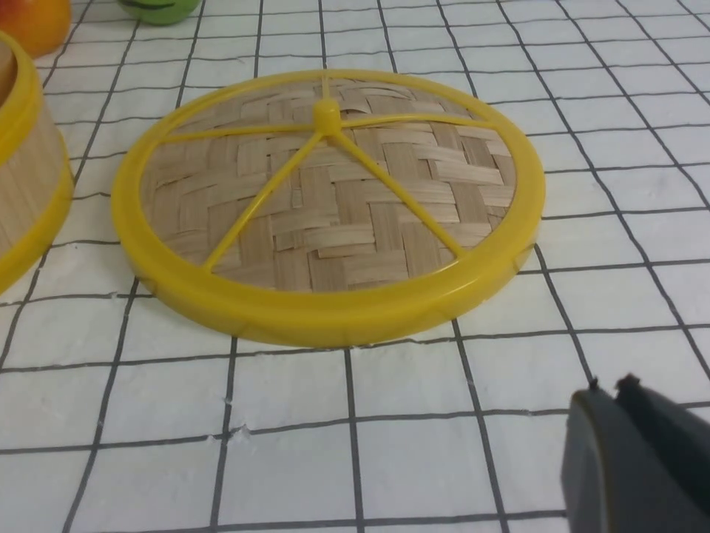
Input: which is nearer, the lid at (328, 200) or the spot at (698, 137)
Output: the lid at (328, 200)
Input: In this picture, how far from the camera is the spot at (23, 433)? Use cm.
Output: about 26.0 cm
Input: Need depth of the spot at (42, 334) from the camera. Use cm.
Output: about 29.9 cm
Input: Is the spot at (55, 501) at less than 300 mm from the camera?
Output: yes
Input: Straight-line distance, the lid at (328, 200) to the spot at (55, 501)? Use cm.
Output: about 16.7 cm
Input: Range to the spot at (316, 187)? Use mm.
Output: about 320 mm
